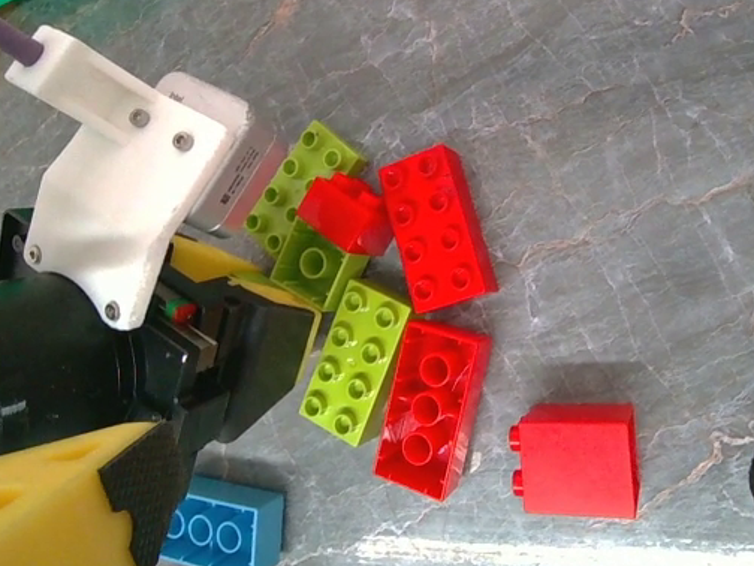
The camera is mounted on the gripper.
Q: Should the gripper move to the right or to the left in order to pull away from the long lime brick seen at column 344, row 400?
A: right
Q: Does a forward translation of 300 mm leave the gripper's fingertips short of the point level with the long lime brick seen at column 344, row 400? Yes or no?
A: no
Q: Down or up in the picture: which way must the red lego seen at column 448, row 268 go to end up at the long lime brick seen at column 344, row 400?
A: down
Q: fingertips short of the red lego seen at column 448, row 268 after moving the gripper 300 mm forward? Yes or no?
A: no
